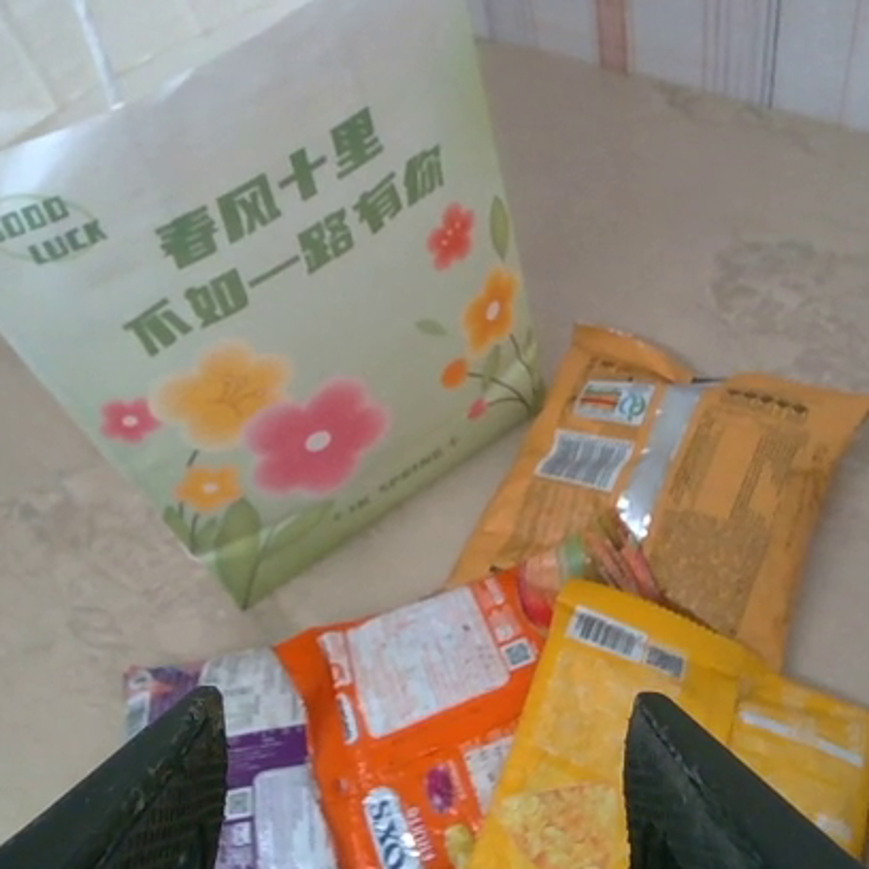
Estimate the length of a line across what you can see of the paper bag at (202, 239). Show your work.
Actual size ~ 19.7 cm
Opposite edges: (27, 360), (473, 55)
Apparent size = sqrt((473 - 27)**2 + (360 - 55)**2) = 540 px
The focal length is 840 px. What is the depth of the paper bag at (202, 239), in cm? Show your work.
Depth = focal length * actual size / apparent size = 840 * 19.7 / 540 = 30.6 cm
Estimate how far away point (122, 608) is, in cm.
46.7
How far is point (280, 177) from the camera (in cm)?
28.7
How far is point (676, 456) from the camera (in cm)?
38.6
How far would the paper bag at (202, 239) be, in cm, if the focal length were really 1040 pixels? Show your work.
Depth = focal length * actual size / apparent size = 1040 * 19.7 / 540 = 37.9 cm
